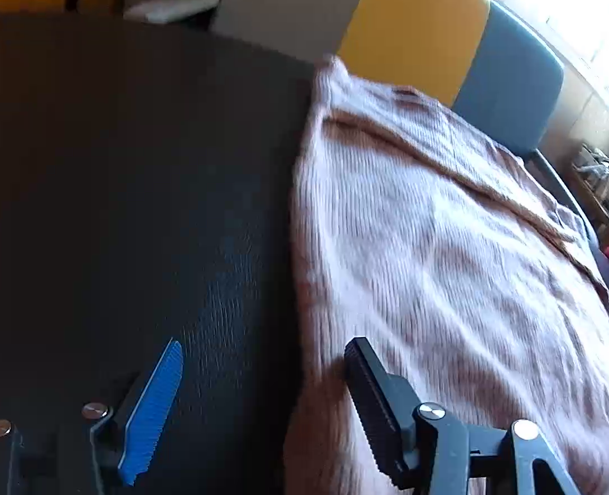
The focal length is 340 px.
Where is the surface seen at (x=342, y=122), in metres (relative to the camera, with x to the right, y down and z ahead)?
(0.033, -0.104, 0.274)

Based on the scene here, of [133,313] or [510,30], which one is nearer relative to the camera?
[133,313]

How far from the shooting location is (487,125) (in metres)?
1.050

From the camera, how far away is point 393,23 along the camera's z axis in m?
0.841

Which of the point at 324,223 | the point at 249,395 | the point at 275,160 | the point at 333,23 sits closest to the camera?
the point at 249,395

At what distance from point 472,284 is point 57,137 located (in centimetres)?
30.4

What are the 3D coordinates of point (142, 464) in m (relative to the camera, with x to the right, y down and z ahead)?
(-0.035, 0.050, 0.060)

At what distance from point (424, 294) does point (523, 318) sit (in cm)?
9.2

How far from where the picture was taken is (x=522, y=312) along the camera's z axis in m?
0.202

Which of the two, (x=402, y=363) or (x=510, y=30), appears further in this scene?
(x=510, y=30)

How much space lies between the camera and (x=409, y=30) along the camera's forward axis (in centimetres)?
85.6

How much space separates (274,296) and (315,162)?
9.4cm

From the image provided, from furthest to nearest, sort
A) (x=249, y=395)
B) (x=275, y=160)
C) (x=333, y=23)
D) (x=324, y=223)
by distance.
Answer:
(x=333, y=23), (x=275, y=160), (x=324, y=223), (x=249, y=395)

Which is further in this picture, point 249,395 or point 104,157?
point 104,157

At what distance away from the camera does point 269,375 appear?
139mm

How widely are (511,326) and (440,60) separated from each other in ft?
3.327

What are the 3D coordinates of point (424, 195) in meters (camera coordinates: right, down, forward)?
(0.090, -0.038, 0.244)

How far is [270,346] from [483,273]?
15.4 cm

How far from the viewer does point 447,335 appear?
0.552ft

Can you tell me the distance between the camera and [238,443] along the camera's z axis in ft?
0.378

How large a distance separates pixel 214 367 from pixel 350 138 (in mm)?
201

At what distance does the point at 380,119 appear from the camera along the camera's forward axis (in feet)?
0.925

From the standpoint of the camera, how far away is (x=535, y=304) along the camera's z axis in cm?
21.3
